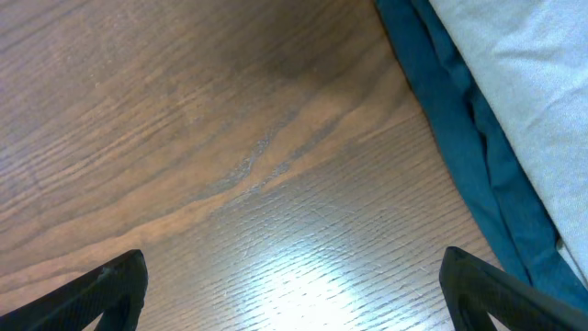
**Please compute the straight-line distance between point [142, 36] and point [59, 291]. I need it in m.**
0.211

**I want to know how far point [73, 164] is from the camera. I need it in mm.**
242

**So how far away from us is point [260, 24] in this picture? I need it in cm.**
21.5

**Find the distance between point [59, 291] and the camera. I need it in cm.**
7.1

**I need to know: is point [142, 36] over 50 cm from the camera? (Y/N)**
N

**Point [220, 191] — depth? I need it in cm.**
22.7

